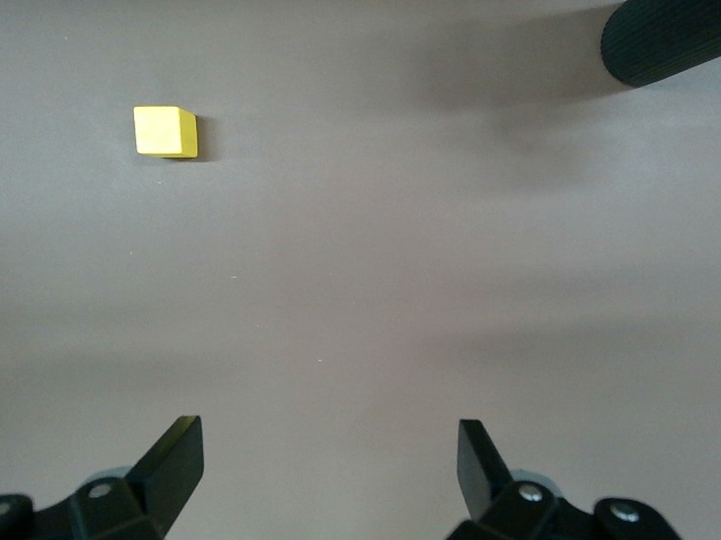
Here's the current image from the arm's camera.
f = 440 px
[request] Not the length, the width: how wide is the block seen at (166, 131) (cm)?
[reply] Somewhere near 6.7 cm.
[request] What distance is the block seen at (166, 131) from the camera at (cm)?
[reply] Depth: 46.6 cm.
